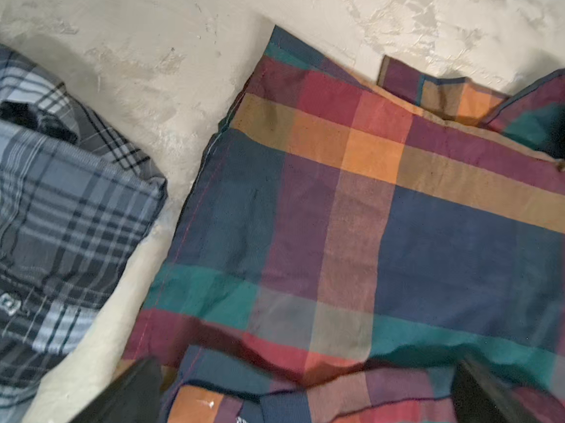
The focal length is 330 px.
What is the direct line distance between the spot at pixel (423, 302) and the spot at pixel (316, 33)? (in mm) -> 251 millimetres
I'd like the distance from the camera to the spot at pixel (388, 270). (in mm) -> 281 millimetres
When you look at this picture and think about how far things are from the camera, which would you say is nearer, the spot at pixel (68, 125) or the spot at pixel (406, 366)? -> The spot at pixel (68, 125)
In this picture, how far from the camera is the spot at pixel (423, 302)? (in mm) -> 281 millimetres
